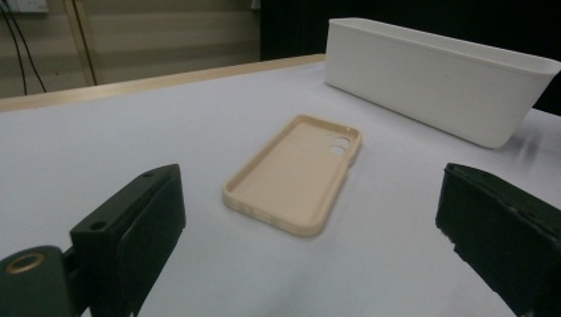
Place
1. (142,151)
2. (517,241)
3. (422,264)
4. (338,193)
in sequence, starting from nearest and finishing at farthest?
(517,241)
(422,264)
(338,193)
(142,151)

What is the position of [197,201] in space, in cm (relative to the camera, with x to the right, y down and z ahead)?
(-6.3, 3.2, 21.8)

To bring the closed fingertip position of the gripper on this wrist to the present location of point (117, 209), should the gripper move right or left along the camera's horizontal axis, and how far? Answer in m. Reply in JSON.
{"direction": "left", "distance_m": 0.047}

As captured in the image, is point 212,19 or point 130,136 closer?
point 130,136

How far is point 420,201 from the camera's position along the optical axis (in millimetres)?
245

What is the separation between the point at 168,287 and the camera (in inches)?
6.31

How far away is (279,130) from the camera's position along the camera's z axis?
12.75 inches

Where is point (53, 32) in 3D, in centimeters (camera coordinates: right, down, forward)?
(-88.5, -49.4, 110.9)

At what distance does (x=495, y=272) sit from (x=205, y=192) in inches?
7.56

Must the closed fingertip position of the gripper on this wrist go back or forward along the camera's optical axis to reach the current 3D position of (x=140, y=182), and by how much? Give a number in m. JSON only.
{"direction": "back", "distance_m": 0.036}

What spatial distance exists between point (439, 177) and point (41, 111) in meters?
0.412

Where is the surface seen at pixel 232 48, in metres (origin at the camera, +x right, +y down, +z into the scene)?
(-0.291, -0.663, 1.713)

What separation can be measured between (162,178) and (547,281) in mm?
94

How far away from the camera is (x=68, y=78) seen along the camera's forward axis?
121.2cm

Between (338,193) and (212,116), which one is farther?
(212,116)

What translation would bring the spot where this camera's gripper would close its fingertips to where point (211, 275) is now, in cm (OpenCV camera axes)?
(-5.1, 6.1, 5.5)

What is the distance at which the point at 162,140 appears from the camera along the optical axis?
28.2 centimetres

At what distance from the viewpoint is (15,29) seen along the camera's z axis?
1026 mm

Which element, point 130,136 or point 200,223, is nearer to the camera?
point 200,223

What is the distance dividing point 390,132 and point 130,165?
283 mm

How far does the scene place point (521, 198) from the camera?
72mm

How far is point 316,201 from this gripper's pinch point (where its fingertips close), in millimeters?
123

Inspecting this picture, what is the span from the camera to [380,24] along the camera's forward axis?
17.64 inches

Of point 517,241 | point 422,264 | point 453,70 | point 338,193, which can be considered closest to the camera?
point 517,241

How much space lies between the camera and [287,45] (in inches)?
56.05

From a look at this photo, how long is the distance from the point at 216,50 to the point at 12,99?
4.592 ft

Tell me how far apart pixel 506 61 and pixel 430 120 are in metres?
0.119
